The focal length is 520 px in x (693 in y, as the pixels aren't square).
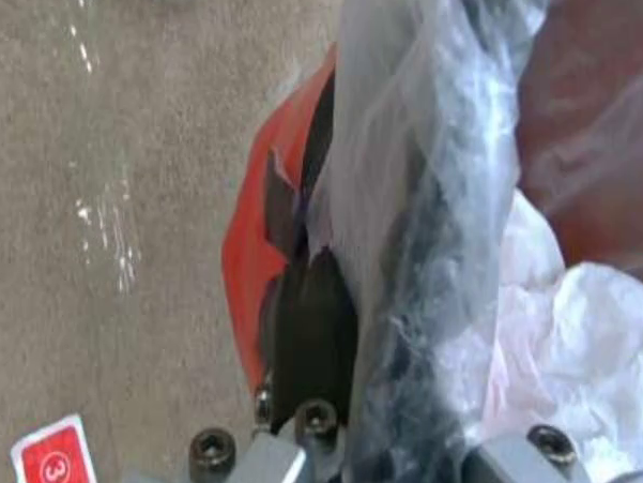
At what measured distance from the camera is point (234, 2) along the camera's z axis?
0.491 m

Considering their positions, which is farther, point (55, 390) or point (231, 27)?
point (231, 27)

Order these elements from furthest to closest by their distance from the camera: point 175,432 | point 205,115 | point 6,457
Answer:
point 205,115 > point 175,432 > point 6,457

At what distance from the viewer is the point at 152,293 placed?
0.417 m

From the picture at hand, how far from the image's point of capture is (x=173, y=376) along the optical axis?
0.413 meters

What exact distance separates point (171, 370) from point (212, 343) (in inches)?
1.47

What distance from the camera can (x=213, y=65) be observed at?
47.1cm

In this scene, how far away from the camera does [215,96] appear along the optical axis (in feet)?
1.535

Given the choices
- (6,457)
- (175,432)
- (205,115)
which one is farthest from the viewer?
(205,115)

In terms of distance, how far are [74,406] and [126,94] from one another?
0.195 m

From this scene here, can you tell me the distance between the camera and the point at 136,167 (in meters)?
0.428

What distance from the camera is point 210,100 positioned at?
0.465m

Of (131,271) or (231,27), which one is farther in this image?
(231,27)

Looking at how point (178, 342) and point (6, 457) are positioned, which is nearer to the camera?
point (6, 457)

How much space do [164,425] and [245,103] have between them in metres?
0.224

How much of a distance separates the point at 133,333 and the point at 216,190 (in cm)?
11.6

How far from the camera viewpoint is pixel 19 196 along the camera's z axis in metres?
0.387

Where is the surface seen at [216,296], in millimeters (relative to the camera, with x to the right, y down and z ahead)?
(-90, 35, 439)

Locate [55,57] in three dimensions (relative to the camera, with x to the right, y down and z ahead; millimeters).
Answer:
(-214, -111, 415)

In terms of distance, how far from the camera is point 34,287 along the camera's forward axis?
381 mm

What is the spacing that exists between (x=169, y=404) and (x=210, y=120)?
18.7cm

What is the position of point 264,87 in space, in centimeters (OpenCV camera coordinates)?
(-5.3, -10.6, 49.1)

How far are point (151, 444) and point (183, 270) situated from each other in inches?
4.28
